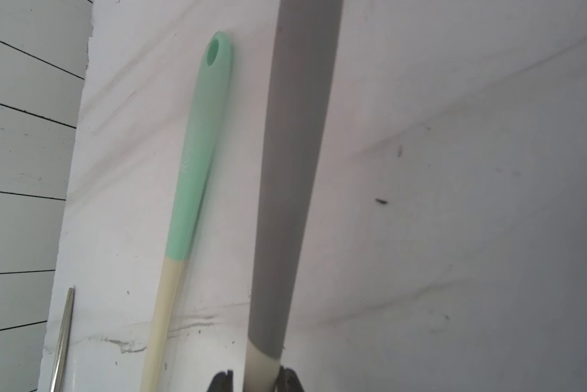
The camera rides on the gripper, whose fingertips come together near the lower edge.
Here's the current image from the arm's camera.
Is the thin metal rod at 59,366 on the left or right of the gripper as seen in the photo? left
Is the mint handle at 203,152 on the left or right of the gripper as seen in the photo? left
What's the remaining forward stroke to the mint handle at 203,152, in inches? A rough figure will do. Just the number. 4
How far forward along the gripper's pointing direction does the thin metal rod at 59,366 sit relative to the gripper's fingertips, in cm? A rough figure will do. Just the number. 11
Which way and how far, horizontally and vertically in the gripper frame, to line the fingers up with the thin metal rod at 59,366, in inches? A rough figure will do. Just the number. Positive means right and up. -7, -5
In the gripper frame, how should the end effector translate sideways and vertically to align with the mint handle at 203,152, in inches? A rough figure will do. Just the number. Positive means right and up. -1, 2
